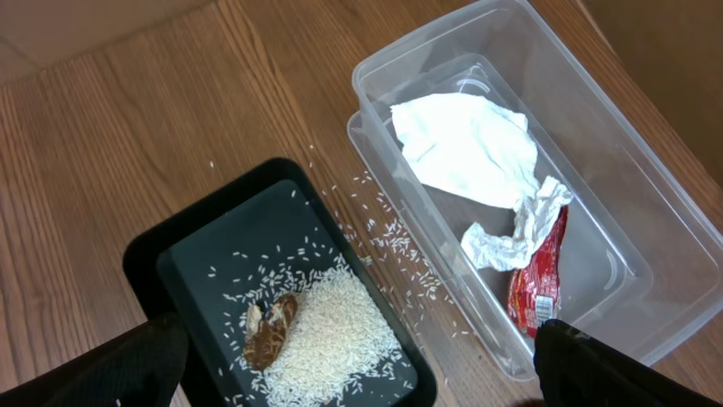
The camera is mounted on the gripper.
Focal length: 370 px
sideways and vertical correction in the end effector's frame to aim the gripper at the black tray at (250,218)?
Left by 4.7 inches / down by 4.3 inches.
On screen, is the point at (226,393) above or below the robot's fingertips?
Below.
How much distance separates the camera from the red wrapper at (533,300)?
Approx. 14.1 inches.
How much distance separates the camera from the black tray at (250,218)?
Approx. 15.1 inches.
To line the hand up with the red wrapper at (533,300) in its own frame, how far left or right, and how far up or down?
Right by 6.6 inches / down by 6.6 inches.
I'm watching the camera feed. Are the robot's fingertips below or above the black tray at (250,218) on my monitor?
Below.
